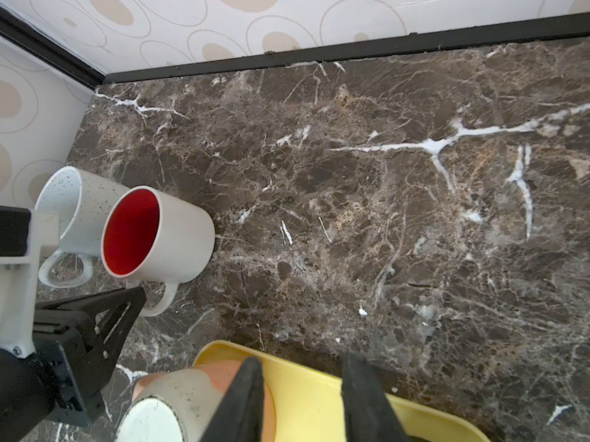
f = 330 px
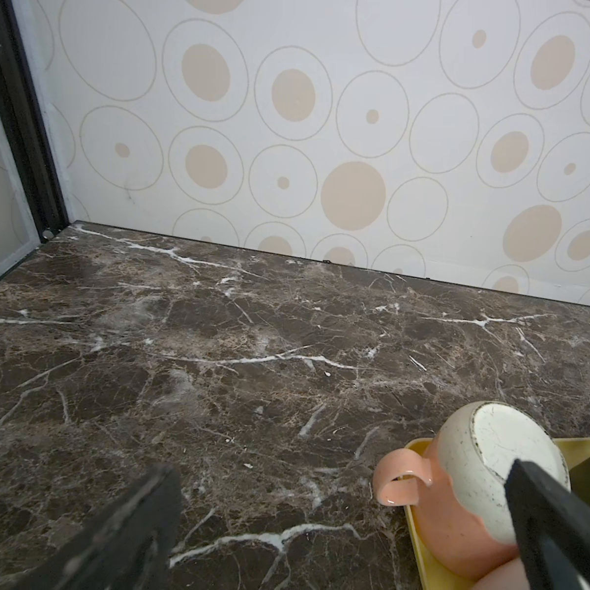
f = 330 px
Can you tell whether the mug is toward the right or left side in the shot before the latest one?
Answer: Left
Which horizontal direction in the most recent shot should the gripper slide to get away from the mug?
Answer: Left
